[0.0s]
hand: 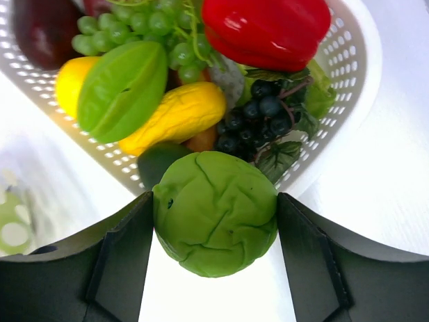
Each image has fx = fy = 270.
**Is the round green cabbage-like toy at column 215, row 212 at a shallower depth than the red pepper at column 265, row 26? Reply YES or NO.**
YES.

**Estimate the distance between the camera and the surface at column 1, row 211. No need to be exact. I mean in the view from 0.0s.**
394 mm.

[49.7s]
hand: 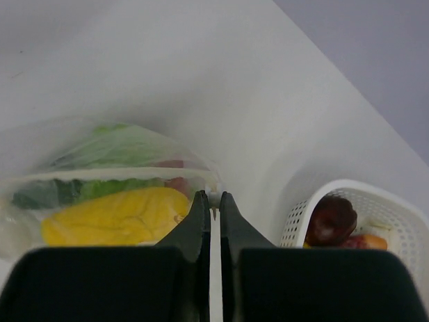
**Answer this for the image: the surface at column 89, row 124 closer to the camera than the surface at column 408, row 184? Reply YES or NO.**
YES.

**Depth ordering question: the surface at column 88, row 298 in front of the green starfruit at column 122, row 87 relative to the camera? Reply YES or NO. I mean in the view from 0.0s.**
YES.

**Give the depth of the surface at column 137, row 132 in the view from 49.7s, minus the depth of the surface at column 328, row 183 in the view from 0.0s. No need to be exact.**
84 mm.

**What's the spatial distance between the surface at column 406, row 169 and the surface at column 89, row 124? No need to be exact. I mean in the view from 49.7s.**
558 mm.

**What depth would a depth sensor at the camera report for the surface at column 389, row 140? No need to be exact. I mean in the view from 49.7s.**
508 mm.

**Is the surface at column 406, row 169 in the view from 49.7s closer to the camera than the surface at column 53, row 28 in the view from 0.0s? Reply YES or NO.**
NO.

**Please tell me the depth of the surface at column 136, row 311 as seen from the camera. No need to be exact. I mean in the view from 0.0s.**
110 mm.

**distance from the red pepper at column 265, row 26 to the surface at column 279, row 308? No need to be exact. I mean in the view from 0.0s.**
310 mm.

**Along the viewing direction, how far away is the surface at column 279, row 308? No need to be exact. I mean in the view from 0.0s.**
328 mm.

